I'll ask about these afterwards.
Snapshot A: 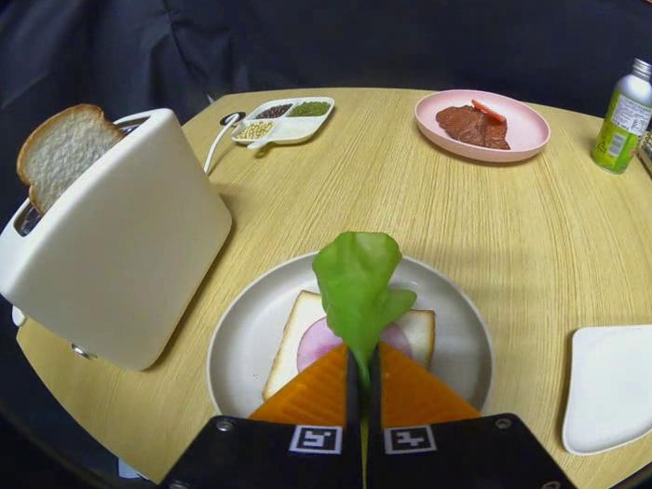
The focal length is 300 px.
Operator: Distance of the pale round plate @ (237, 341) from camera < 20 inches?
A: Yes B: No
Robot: A
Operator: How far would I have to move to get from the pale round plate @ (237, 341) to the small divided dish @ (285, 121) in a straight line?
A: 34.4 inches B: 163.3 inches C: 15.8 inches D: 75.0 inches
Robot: C
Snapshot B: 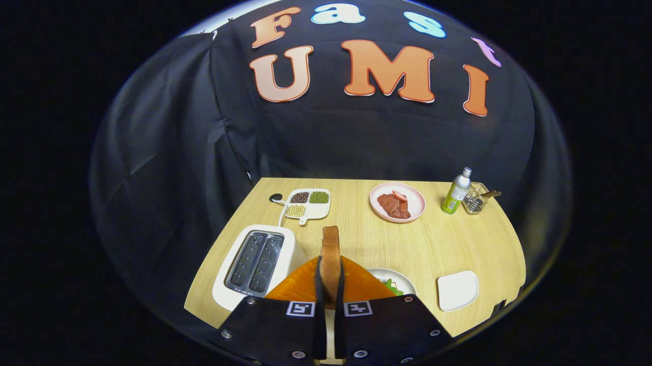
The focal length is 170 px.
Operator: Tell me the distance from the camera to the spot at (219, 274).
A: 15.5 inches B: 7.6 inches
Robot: B
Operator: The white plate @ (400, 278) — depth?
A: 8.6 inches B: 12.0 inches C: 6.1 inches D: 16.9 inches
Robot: B
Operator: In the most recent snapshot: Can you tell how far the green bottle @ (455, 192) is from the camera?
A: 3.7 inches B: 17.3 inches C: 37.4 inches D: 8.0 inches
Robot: B
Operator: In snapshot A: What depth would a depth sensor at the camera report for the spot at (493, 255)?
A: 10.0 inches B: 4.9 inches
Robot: A
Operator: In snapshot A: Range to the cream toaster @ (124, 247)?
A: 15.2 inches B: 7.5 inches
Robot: B
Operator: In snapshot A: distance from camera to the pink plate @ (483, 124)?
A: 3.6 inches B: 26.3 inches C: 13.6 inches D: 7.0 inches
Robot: C
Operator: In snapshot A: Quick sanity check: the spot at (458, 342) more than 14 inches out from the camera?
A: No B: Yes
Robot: A
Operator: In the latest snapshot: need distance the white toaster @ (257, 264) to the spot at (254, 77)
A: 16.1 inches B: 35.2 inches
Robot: B
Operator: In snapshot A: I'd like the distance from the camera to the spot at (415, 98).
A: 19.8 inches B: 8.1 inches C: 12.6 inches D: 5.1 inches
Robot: A
